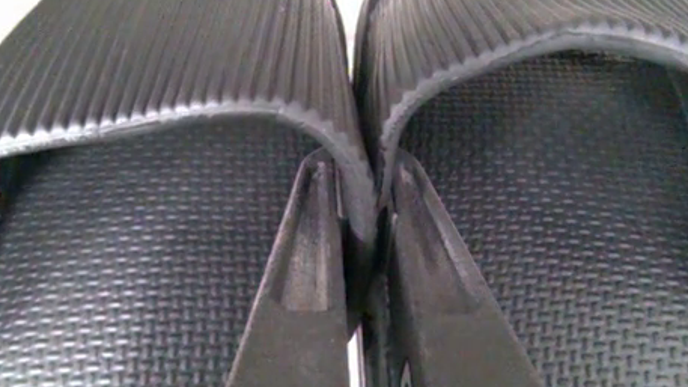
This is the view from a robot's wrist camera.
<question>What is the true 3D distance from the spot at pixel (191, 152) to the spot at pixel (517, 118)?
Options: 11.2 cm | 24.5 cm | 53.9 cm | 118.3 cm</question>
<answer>11.2 cm</answer>
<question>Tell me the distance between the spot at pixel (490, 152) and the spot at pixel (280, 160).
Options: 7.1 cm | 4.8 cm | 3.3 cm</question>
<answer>7.1 cm</answer>
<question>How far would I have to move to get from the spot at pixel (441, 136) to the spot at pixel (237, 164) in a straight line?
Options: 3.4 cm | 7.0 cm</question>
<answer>7.0 cm</answer>
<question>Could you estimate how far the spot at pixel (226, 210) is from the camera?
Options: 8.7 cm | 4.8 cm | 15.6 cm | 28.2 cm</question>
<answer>15.6 cm</answer>
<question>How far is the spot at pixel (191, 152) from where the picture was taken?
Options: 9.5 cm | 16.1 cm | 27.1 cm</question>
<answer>16.1 cm</answer>
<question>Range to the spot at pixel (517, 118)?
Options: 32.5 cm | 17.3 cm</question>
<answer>17.3 cm</answer>
